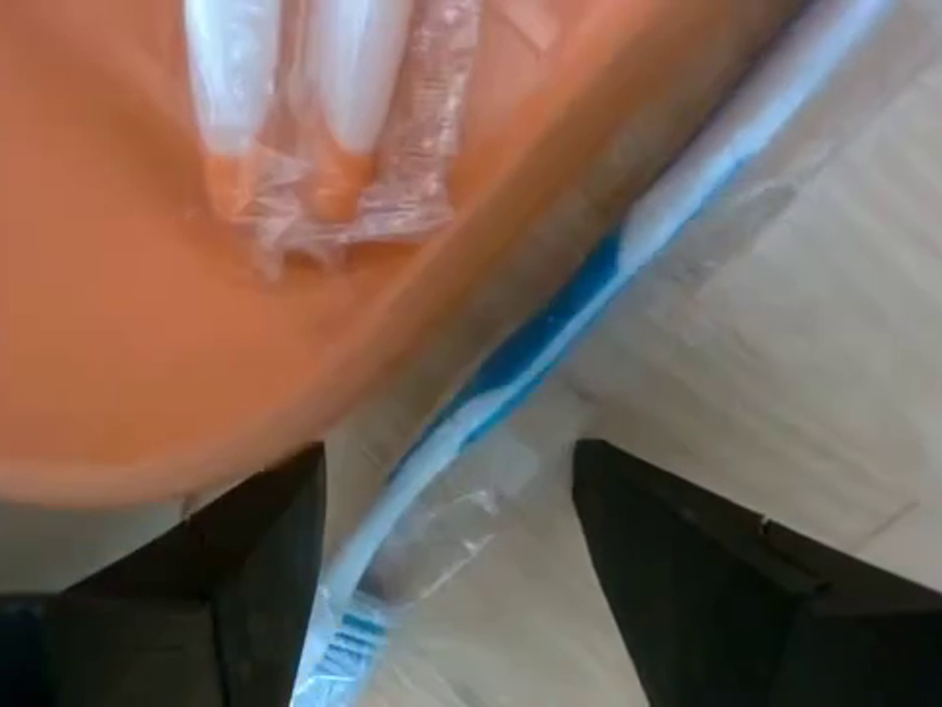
How far sideways must you move the gripper to be aligned with the toothbrush near (344, 639) in centimetres?
1.9 centimetres to the left
Using the camera on the wrist, should the hand be nudged up or down to point right at the toothbrush near (344, 639)?
down
